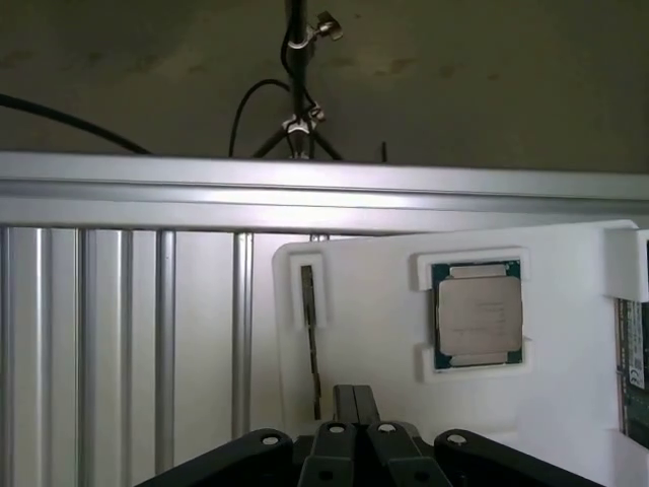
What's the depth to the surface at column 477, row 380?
Around 20.6 centimeters
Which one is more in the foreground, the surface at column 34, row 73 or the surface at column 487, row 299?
The surface at column 487, row 299
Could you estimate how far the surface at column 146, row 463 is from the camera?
Around 20.4 centimeters
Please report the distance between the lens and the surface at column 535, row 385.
Around 20.8 centimeters
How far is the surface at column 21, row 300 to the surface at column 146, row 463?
Around 10.4 centimeters
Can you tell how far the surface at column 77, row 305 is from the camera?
Around 20.1 centimeters
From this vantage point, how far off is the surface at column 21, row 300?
Around 19.8 centimeters
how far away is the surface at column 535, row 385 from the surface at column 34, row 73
Around 127.6 centimeters
